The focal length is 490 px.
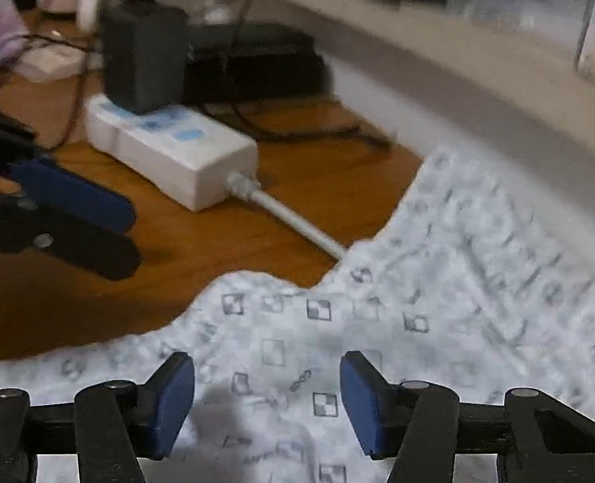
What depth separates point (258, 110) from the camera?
0.376m

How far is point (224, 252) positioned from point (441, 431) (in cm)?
17.6

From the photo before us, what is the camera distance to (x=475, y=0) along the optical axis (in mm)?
275

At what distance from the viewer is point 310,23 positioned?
16.33 inches

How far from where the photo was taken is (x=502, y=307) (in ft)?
0.678

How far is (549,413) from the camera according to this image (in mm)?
82

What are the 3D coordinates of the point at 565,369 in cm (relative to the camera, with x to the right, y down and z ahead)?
(11.0, 5.2, 18.1)

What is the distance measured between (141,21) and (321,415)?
0.231m

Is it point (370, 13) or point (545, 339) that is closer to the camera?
point (545, 339)

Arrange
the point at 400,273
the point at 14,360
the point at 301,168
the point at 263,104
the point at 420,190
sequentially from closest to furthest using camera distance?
the point at 14,360 < the point at 400,273 < the point at 420,190 < the point at 301,168 < the point at 263,104

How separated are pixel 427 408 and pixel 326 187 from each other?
0.224 metres

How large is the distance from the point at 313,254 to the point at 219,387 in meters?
0.103

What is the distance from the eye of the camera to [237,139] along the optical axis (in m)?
0.276

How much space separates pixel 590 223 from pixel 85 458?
0.277 m

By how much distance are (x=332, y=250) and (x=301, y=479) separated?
0.418 ft

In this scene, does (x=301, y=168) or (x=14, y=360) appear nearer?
(x=14, y=360)

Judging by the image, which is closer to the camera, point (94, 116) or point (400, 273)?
point (400, 273)

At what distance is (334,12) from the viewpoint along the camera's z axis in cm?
33.8

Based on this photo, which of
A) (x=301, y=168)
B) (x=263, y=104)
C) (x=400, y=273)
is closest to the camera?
(x=400, y=273)

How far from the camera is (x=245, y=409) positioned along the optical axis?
15.4 cm

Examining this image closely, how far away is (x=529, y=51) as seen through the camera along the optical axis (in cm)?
23.5

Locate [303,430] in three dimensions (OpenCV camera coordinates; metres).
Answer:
(0.002, 0.059, 0.150)

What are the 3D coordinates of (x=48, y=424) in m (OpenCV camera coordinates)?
(-0.046, 0.034, 0.080)
